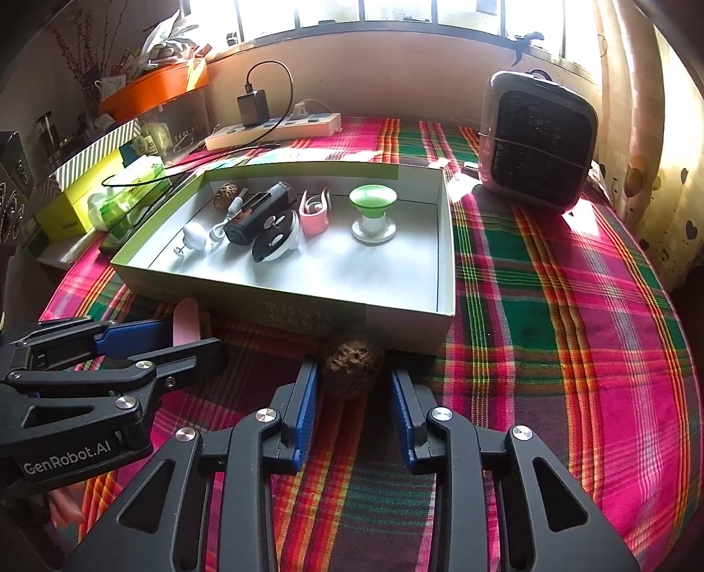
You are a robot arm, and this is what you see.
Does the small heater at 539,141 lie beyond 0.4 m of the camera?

no

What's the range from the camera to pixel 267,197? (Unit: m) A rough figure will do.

I'd estimate 0.20 m.

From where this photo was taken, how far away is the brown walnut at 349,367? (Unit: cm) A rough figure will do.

Maybe 11 cm.

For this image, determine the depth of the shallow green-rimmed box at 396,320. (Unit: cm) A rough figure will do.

Its depth is about 12 cm.

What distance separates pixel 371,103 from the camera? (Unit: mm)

I'd say 451 mm.

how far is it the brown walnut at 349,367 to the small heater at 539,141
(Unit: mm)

My estimate is 243 mm.

